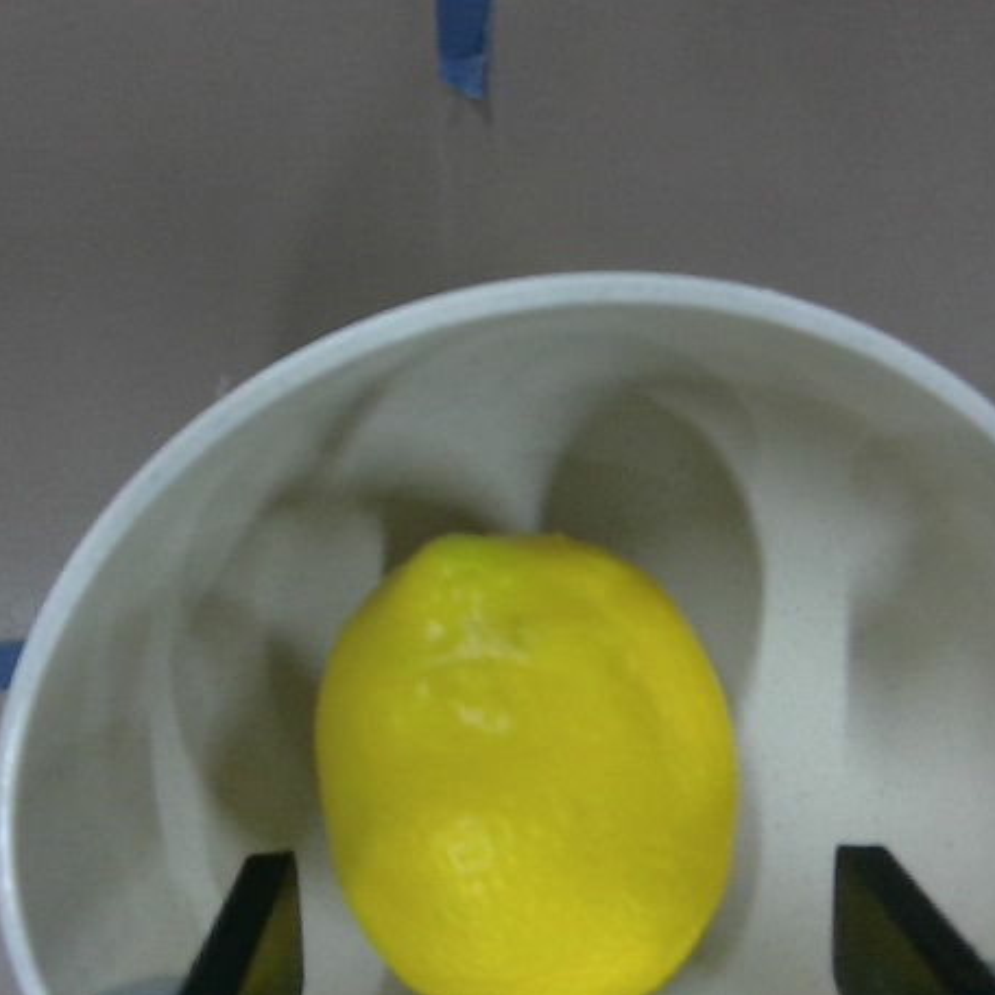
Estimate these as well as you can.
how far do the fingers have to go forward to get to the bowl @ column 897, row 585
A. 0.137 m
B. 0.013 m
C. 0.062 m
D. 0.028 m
B. 0.013 m
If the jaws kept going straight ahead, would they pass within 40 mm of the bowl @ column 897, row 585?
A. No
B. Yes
A. No
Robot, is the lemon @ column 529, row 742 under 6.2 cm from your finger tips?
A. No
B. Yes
B. Yes
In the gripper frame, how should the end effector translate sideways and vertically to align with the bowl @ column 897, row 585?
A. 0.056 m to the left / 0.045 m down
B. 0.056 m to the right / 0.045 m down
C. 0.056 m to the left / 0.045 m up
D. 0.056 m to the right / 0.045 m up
D. 0.056 m to the right / 0.045 m up
